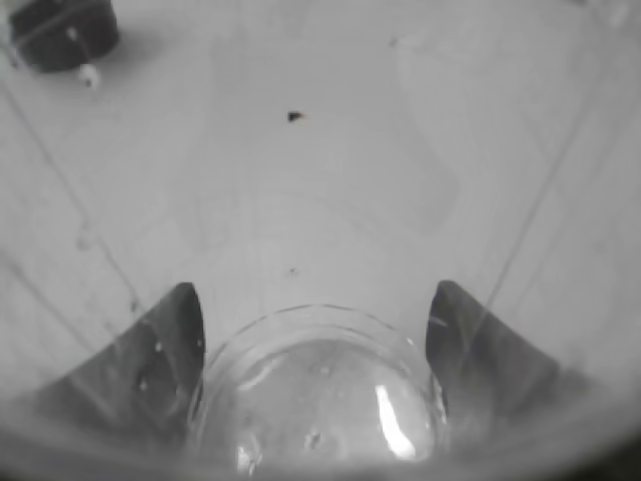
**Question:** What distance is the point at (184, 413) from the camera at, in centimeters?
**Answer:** That's 10.7 centimeters.

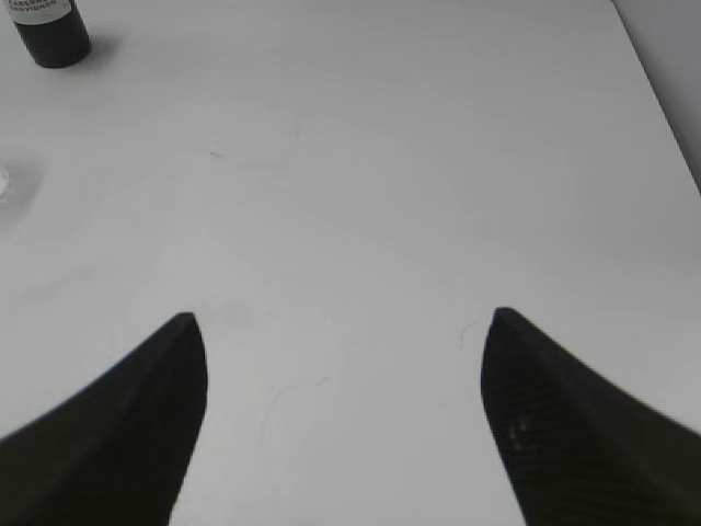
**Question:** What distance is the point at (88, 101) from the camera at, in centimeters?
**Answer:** That's 50.8 centimeters.

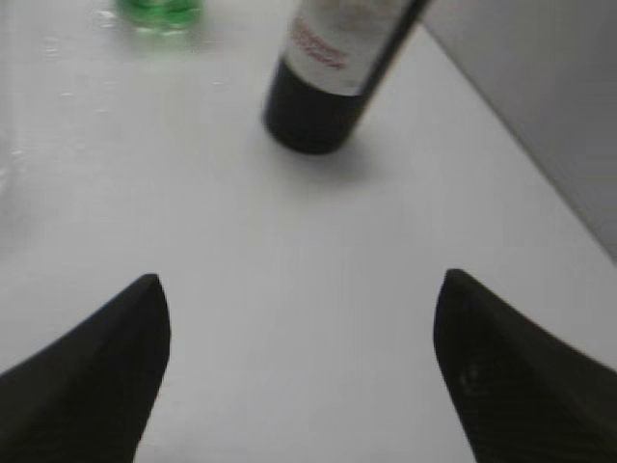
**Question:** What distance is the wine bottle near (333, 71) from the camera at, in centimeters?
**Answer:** That's 24.9 centimeters.

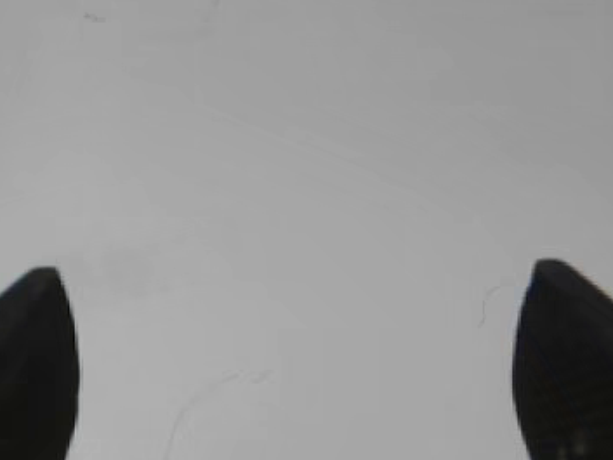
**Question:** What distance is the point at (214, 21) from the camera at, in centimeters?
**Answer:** That's 45.5 centimeters.

